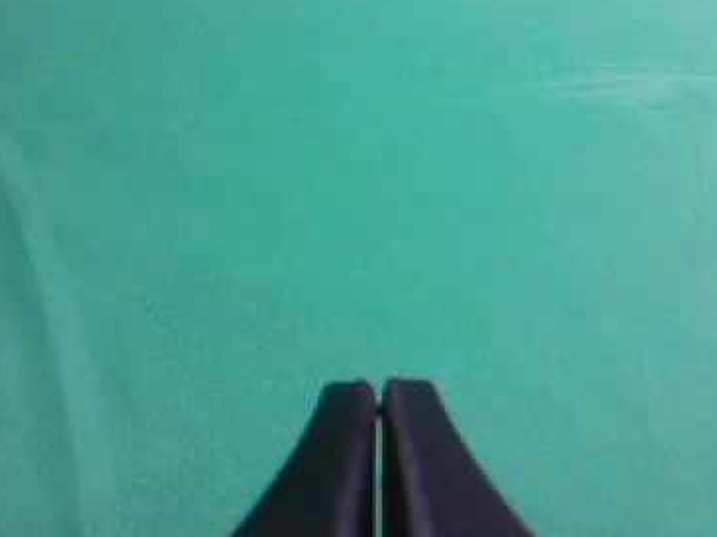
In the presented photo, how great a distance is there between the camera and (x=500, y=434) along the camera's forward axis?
27.9 centimetres

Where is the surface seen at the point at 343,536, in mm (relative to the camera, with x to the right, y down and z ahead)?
(-1, 23, 84)

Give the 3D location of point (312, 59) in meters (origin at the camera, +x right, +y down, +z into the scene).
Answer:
(-0.020, -0.088, 0.403)

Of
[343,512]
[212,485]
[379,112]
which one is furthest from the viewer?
[379,112]

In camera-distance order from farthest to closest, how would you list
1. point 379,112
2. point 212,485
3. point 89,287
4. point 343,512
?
point 379,112 → point 89,287 → point 212,485 → point 343,512

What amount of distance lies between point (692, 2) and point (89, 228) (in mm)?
278

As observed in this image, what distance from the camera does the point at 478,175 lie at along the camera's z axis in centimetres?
35.2

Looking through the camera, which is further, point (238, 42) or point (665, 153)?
point (238, 42)

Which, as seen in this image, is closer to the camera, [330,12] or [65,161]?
[65,161]

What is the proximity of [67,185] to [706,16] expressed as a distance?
279 mm

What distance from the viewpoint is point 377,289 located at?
317mm

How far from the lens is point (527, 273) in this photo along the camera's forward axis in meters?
0.320

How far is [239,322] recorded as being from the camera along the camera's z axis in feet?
1.018

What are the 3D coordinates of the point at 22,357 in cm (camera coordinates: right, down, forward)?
(-10.5, 2.7, 30.5)

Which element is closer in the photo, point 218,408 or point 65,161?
point 218,408

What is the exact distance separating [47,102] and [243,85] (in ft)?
0.258

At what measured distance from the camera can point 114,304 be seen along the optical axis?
317 mm

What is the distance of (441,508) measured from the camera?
0.088 metres

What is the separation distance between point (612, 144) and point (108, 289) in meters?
0.191

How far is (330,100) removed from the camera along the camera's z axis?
1.264 ft

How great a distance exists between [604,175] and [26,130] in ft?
0.731

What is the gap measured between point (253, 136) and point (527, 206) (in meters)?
0.110

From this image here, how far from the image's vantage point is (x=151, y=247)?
0.334 meters
